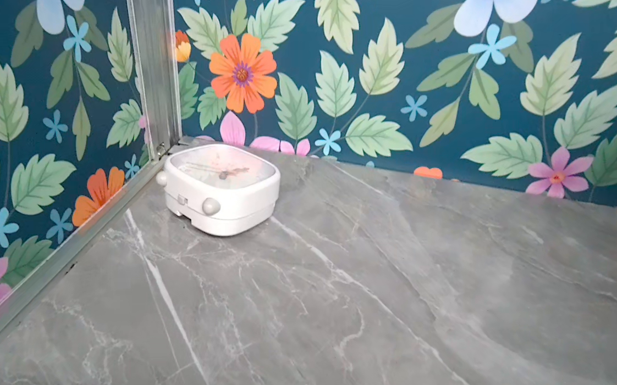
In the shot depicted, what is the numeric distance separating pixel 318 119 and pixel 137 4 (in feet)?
0.801

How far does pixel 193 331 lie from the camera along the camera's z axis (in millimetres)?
232

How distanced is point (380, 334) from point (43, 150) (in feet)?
1.064

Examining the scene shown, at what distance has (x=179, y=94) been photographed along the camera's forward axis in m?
0.484

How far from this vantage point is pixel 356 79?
44.9 centimetres

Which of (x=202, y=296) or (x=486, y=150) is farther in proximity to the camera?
(x=486, y=150)

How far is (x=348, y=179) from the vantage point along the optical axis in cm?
42.3

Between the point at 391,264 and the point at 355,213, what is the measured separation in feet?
0.227

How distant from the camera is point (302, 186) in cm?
39.9

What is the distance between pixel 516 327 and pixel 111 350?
0.273 metres

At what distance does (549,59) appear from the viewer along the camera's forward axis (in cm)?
41.9

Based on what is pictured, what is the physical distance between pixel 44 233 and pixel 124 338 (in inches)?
7.04

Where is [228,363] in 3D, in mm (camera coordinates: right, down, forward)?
(-50, 99, 217)

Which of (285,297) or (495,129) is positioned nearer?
(285,297)

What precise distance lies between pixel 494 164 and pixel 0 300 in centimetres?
52.7

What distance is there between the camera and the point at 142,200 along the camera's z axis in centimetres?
34.4

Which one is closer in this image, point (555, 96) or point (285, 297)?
point (285, 297)

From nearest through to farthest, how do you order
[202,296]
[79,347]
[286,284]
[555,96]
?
1. [79,347]
2. [202,296]
3. [286,284]
4. [555,96]

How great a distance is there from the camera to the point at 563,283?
0.322 m

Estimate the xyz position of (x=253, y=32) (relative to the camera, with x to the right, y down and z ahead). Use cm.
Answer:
(-6.8, -17.2, 43.9)

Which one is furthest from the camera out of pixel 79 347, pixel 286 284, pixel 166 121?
pixel 166 121

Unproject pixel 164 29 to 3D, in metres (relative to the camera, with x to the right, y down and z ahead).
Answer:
(-0.175, -0.181, 0.436)

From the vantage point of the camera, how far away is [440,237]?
354mm
